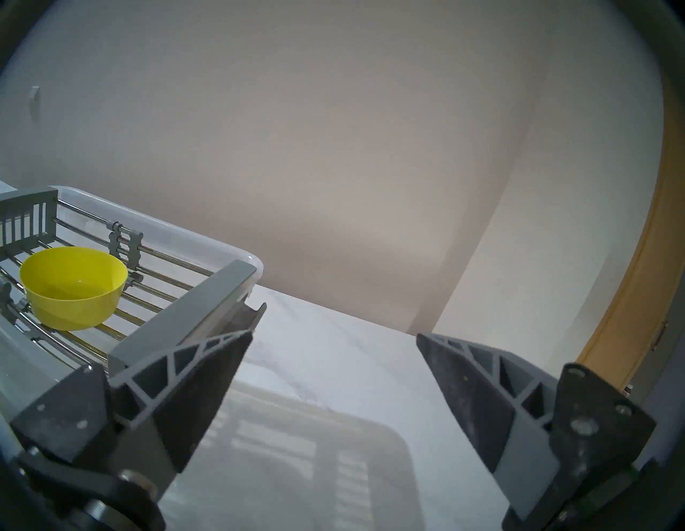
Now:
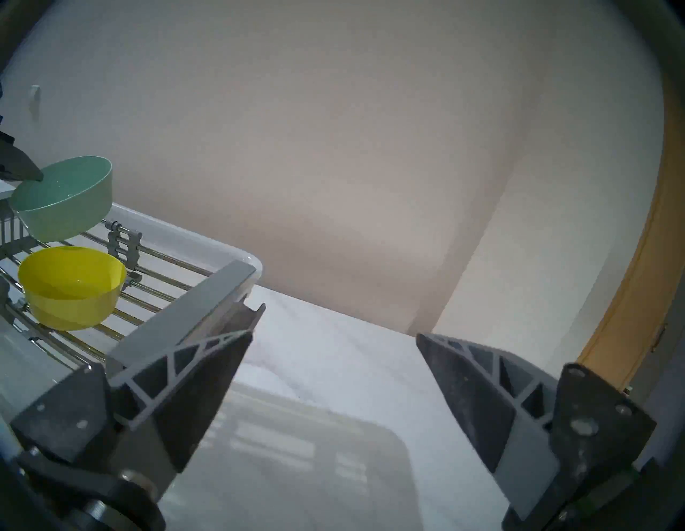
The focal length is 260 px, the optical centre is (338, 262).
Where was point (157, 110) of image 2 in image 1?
[157, 110]
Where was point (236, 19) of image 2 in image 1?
[237, 20]
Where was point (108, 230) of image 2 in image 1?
[109, 231]
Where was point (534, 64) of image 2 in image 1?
[534, 64]
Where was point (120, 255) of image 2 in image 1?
[121, 255]
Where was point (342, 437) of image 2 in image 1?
[343, 436]
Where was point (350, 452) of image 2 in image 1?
[351, 450]
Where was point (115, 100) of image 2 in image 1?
[115, 100]
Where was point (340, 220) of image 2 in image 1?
[341, 220]
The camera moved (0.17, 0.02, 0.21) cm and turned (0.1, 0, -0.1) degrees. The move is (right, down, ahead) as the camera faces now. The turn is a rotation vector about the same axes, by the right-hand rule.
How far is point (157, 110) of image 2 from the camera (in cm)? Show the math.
Match in image 1: (157, 110)
Lens distortion: too large to triangulate
Depth: about 85.7 cm
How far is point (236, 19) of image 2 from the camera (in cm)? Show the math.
Match in image 1: (237, 20)
Lens distortion: too large to triangulate
Depth: about 76.9 cm
